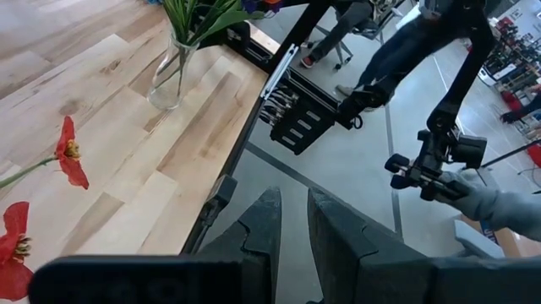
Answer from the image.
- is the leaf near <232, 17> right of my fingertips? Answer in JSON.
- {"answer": false}
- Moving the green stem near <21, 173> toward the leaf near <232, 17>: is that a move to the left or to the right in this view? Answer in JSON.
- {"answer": "right"}
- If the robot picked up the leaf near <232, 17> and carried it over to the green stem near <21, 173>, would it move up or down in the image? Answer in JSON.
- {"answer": "down"}
